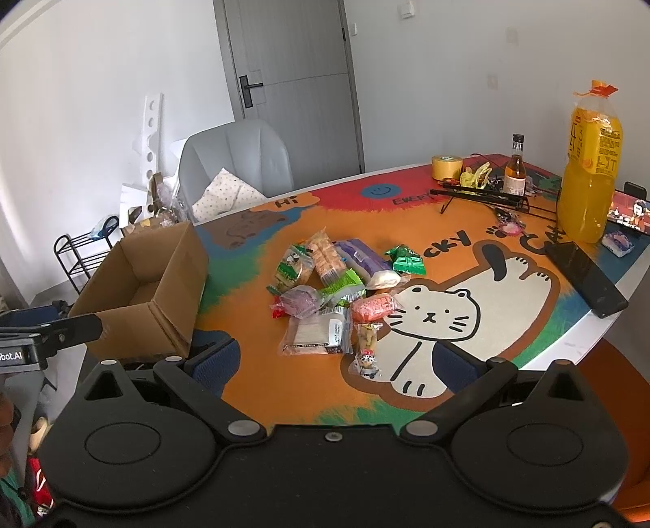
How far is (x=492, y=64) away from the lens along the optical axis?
78.1cm

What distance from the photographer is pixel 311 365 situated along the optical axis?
0.323 meters

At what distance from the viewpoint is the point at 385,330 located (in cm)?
35.0

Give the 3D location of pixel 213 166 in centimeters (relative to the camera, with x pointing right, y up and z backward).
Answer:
(-50.7, 43.2, -116.5)

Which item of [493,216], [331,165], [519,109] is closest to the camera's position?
[493,216]

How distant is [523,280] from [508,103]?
790mm

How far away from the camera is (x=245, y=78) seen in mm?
1674

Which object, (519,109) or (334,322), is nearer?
(334,322)

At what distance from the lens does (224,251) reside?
0.555 meters

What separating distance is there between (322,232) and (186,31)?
6.555 feet

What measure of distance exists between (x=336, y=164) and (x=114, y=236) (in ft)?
5.754

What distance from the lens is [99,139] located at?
1.490 metres

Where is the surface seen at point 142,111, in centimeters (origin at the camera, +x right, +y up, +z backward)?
(-127.7, 105.0, -152.7)

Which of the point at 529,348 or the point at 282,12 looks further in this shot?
the point at 282,12

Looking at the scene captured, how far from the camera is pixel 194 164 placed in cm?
111.8

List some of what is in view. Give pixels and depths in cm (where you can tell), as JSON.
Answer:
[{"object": "small brown bottle", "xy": [514, 167], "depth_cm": 55.0}, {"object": "tall orange drink bottle", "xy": [589, 167]}]

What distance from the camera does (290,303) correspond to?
1.129ft

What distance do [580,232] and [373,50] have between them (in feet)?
5.442
